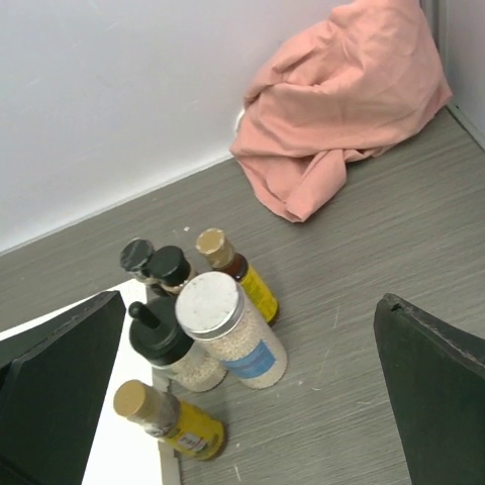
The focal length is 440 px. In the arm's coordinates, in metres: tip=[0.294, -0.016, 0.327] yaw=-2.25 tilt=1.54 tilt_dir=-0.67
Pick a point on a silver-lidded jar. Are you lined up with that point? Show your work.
Silver-lidded jar: at (218, 315)
Where the gripper would land, going straight down: (368, 475)
Offset right in the picture ≈ -0.081 m
Offset up in the picture ≈ 0.094 m
Picture right, in the arm's axes = (cos(yaw), sin(yaw)) = (cos(-2.25), sin(-2.25)) = (-0.628, -0.778)
Picture up, in the arm's axes = (-sin(yaw), cos(yaw)) = (0.778, -0.628)
Move = offset right × picture right + offset up × picture up = -0.081 × (-0.628, -0.778) + 0.094 × (0.778, -0.628) = (0.124, 0.004) m
Target = tip + move = (0.294, -0.016) + (0.124, 0.004) = (0.418, -0.012) m
Distance to move = √(0.124² + 0.004²) = 0.124 m
Lined up (within 0.02 m)? 0.124 ≥ 0.02, so no
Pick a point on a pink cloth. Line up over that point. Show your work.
Pink cloth: at (349, 90)
Where the gripper would land, going straight down: (368, 475)
Offset right in the picture ≈ 0.057 m, after correcting for the viewing angle (in raw pixels, the point is left of the landing spot)
Offset up in the picture ≈ 0.353 m
Picture right, in the arm's axes = (cos(yaw), sin(yaw)) = (cos(-2.25), sin(-2.25)) = (-0.628, -0.778)
Picture up, in the arm's axes = (-sin(yaw), cos(yaw)) = (0.778, -0.628)
Move = offset right × picture right + offset up × picture up = 0.057 × (-0.628, -0.778) + 0.353 × (0.778, -0.628) = (0.239, -0.266) m
Target = tip + move = (0.294, -0.016) + (0.239, -0.266) = (0.533, -0.282) m
Distance to move = √(0.239² + (-0.266)²) = 0.358 m
Already lined up (within 0.02 m)? 0.358 ≥ 0.02, so no
